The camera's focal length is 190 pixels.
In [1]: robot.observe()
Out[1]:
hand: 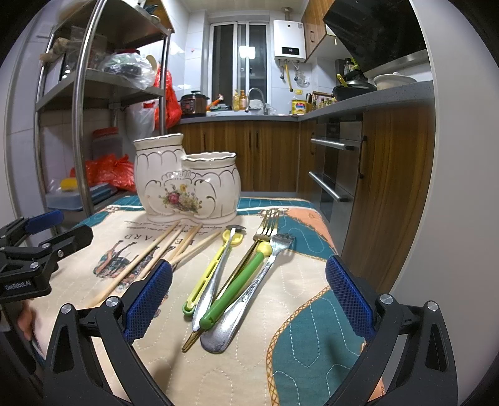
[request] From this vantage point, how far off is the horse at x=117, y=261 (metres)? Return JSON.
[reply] {"value_m": 0.180}
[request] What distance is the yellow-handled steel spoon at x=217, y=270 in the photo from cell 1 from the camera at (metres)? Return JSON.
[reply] {"value_m": 0.176}
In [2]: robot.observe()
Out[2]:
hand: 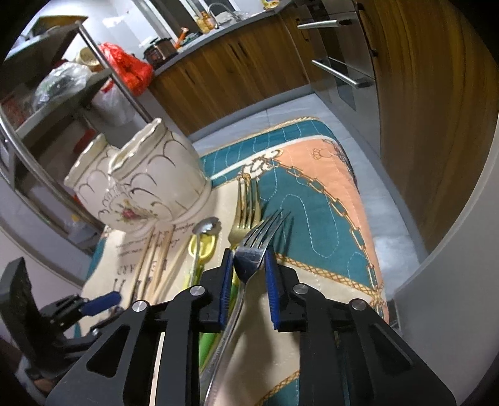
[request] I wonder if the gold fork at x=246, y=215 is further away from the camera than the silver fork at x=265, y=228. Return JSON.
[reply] {"value": true}
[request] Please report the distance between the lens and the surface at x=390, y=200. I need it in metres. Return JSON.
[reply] {"value_m": 0.588}
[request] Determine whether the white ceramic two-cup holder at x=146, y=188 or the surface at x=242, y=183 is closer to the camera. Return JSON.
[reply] {"value": "white ceramic two-cup holder at x=146, y=188"}
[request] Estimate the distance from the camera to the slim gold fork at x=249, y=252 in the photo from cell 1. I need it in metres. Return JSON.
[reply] {"value_m": 0.206}
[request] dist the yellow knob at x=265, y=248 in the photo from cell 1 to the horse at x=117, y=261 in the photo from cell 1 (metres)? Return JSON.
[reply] {"value_m": 0.176}
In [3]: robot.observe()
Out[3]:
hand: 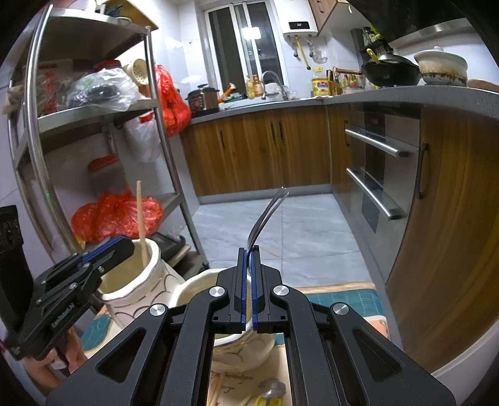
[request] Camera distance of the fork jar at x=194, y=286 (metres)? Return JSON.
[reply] {"value_m": 0.163}
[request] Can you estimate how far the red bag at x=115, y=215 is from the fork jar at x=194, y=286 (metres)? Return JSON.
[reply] {"value_m": 0.506}
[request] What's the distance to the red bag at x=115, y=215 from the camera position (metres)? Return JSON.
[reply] {"value_m": 0.502}
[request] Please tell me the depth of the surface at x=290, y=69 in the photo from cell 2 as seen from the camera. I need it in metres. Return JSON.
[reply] {"value_m": 1.168}
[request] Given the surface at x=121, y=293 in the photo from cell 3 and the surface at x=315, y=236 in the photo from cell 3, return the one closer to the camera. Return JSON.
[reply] {"value": "surface at x=121, y=293 in the photo from cell 3"}
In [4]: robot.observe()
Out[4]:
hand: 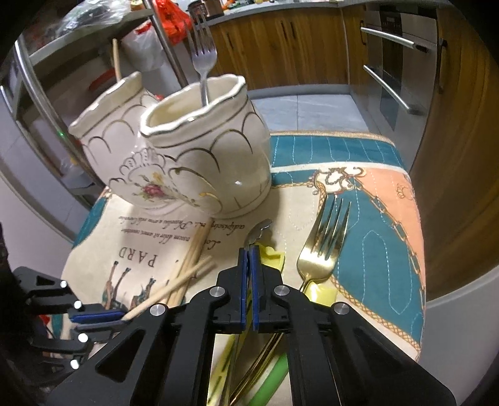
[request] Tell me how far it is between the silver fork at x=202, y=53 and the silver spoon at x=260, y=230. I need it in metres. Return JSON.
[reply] {"value_m": 0.160}
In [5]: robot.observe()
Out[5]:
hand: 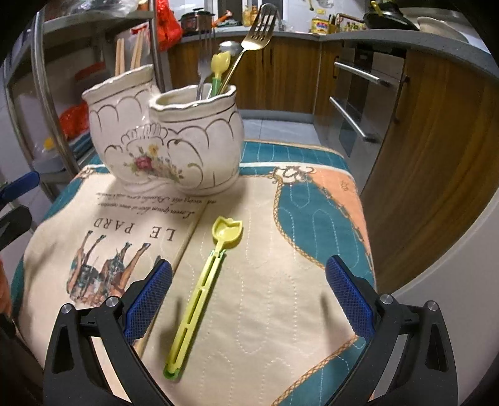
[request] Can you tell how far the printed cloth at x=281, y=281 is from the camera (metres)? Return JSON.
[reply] {"value_m": 0.133}
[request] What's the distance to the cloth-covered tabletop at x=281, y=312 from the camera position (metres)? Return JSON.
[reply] {"value_m": 0.117}
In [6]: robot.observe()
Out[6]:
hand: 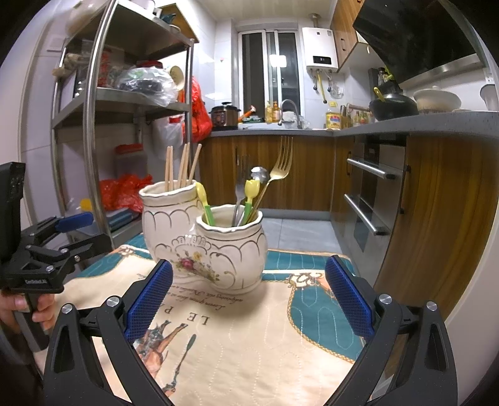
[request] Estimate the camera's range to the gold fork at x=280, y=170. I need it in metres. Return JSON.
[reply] {"value_m": 0.247}
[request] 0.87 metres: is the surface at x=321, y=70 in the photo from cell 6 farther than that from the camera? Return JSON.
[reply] {"value": true}
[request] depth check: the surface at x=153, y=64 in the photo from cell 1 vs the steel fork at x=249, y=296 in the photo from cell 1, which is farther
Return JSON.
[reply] {"value": "surface at x=153, y=64 in the photo from cell 1"}
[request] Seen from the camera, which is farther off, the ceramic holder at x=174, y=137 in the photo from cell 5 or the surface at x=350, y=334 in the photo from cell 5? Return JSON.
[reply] {"value": "ceramic holder at x=174, y=137 in the photo from cell 5"}
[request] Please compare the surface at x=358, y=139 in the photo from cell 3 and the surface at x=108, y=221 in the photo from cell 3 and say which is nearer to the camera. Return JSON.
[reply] {"value": "surface at x=108, y=221 in the photo from cell 3"}
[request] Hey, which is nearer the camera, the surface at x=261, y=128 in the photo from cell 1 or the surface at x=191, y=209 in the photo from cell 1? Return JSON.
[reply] {"value": "surface at x=191, y=209 in the photo from cell 1"}
